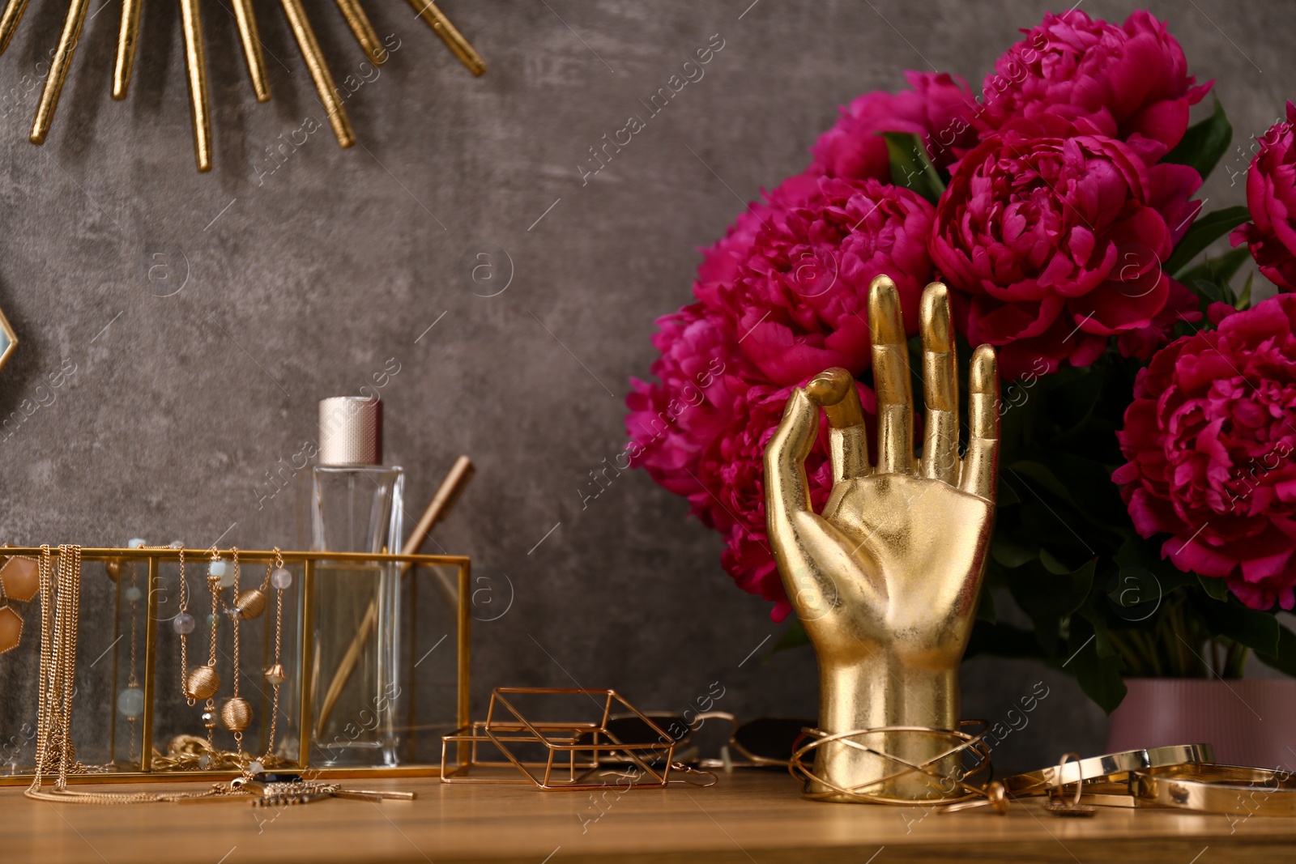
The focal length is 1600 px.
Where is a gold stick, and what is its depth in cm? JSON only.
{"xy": [410, 546], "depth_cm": 73.3}
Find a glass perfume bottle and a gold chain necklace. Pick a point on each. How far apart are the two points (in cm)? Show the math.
Glass perfume bottle: at (354, 589), depth ≈ 68.3 cm
Gold chain necklace: at (64, 692), depth ≈ 63.9 cm
Difference in the image plane ≈ 11.4 cm
Depth difference = 68.3 − 63.9 = 4.4 cm
Distance = √(difference in the image plane² + depth difference²) = √(11.4² + 4.4²) = 12.2 cm
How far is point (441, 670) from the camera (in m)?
0.70
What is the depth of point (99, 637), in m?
0.66
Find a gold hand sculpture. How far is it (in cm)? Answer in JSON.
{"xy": [889, 548], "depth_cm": 61.3}
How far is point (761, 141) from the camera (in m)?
0.84
